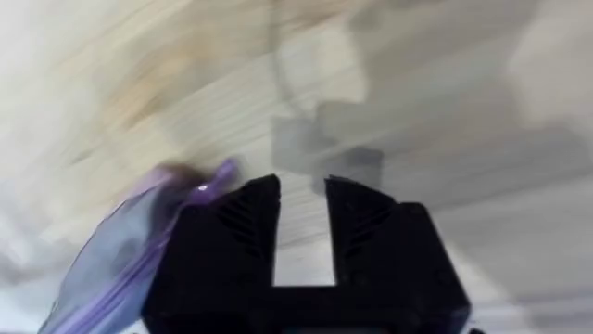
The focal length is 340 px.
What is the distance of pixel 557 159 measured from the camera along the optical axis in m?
0.182

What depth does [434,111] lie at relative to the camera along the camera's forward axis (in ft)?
0.621

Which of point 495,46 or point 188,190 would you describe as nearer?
point 495,46

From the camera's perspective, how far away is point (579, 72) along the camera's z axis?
162mm

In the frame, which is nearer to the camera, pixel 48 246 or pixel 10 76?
pixel 10 76

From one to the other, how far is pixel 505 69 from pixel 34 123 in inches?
13.74

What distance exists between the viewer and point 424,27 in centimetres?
17.2

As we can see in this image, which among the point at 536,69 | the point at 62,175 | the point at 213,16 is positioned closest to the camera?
the point at 536,69

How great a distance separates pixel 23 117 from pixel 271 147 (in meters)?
0.226

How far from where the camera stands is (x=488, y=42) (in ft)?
0.548

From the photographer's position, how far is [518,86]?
172 millimetres

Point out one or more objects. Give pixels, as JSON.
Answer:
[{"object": "bag", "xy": [116, 255]}]

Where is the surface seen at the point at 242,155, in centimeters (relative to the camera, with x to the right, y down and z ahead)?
(-4.1, -0.5, 24.0)

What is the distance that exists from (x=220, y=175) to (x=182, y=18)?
109 mm

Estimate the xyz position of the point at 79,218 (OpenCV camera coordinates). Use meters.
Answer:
(-0.213, 0.054, 0.326)

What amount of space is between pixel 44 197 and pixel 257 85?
10.24 inches

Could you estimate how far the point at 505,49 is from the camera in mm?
166

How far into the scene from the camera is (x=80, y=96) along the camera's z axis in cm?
26.0
